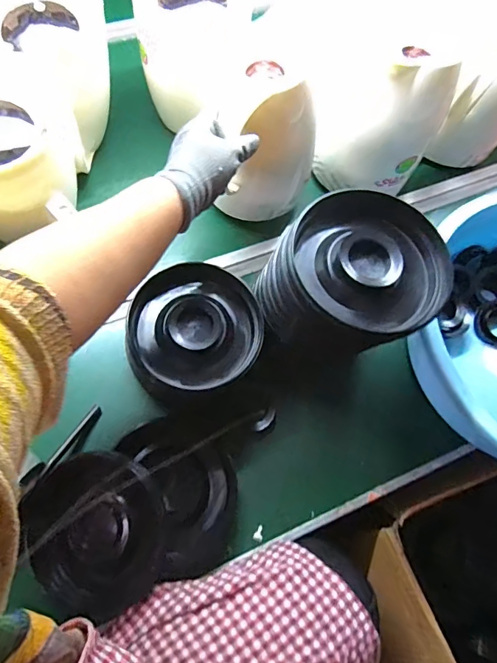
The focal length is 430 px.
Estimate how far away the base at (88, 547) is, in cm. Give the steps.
Edge pixels: (95, 451), (95, 625)
Real size: about 18.6 cm
Apparent size = 625 - 451 = 174 px
Depth = focal length * real size / apparent size = 430 * 18.6 / 174 = 46.0 cm
